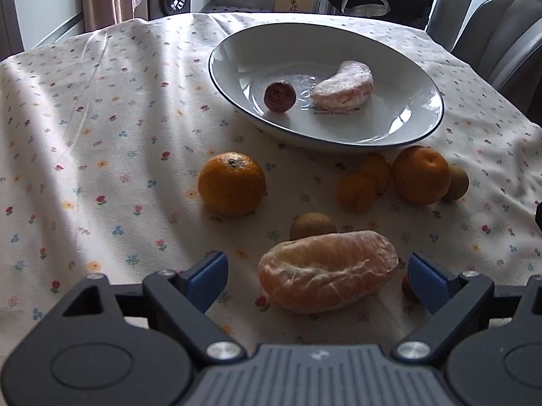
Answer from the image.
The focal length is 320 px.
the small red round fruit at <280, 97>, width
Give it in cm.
2.6 cm
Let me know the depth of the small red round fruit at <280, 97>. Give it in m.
0.252 m
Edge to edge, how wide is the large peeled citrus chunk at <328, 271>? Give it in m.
0.040 m
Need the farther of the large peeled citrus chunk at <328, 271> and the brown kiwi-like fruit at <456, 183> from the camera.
the brown kiwi-like fruit
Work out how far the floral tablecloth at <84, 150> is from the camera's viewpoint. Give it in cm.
20.2 cm
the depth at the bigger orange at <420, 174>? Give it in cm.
20.9 cm
